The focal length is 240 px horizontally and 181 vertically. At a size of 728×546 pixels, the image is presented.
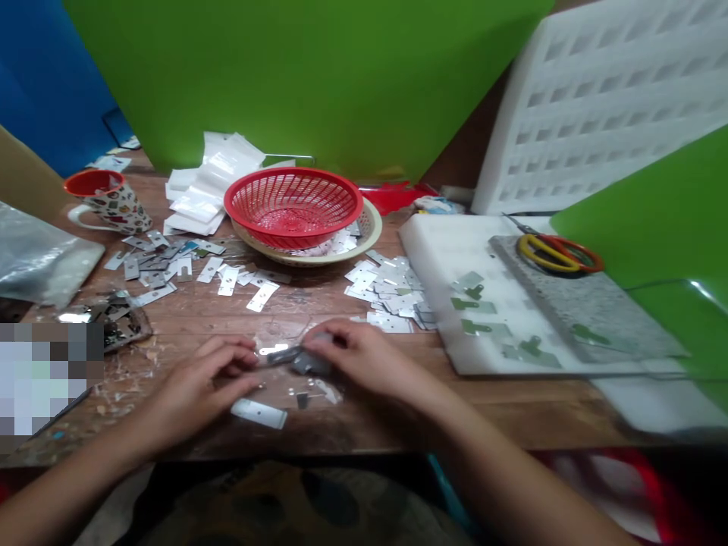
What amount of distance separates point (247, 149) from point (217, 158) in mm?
63

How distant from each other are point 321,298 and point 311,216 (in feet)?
0.61

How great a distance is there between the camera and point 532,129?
1.527 feet

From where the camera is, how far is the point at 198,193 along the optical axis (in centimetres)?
37.2

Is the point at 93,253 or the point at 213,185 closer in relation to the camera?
the point at 93,253

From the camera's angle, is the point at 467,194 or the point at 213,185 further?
the point at 467,194

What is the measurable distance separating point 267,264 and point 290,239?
12.5cm

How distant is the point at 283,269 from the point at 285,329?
133 millimetres

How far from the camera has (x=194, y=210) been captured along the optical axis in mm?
367

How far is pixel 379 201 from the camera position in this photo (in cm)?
57.0

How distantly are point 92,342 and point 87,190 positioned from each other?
0.958 ft

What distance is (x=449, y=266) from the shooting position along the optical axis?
427 millimetres

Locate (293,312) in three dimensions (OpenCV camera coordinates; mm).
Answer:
(-104, 79, 351)

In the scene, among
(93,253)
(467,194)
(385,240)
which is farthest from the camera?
(467,194)

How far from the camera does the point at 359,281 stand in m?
0.42

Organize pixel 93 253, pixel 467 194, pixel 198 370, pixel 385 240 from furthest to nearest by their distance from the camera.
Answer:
pixel 467 194 > pixel 385 240 > pixel 93 253 > pixel 198 370

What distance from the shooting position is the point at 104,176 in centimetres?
25.9

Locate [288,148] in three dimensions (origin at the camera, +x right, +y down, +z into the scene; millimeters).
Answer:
(-148, -336, 457)

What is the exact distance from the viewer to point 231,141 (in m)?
0.39

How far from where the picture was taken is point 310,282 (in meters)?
0.39

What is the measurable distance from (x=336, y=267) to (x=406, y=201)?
307 millimetres

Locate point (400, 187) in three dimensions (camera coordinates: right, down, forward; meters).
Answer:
(0.078, -0.266, 0.611)

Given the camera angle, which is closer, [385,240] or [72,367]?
[72,367]
